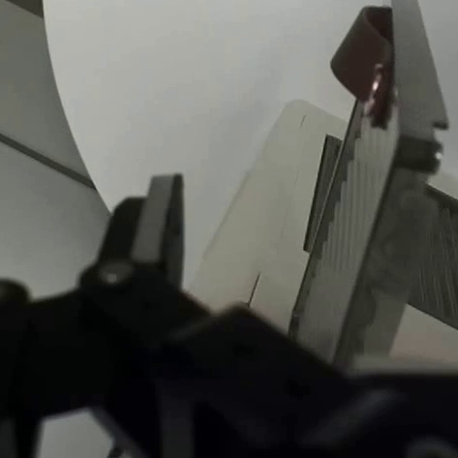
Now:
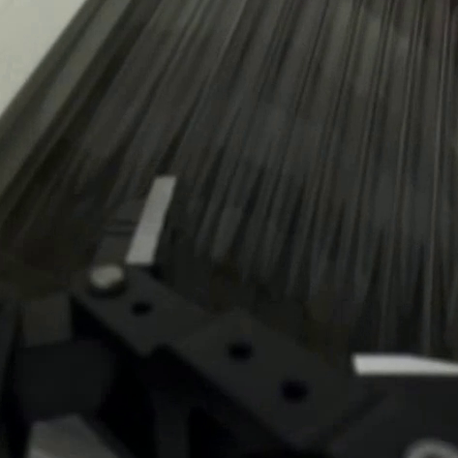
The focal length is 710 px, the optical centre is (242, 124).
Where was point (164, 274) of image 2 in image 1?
on the gripper
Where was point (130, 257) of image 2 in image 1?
on the gripper
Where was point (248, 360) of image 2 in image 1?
on the gripper
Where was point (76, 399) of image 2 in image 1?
on the gripper
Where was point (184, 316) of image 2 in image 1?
on the gripper
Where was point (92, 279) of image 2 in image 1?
on the gripper
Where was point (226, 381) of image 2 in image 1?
on the gripper
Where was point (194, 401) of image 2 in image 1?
on the gripper
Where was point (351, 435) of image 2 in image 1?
on the gripper
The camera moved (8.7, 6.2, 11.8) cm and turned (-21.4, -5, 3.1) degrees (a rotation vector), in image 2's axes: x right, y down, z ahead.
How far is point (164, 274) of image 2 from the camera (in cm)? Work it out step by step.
In image 1: it moves with the camera, so can't triangulate
Depth ≈ 12.6 cm
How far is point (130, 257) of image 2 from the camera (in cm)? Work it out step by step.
In image 1: it moves with the camera, so can't triangulate
Depth ≈ 12.4 cm
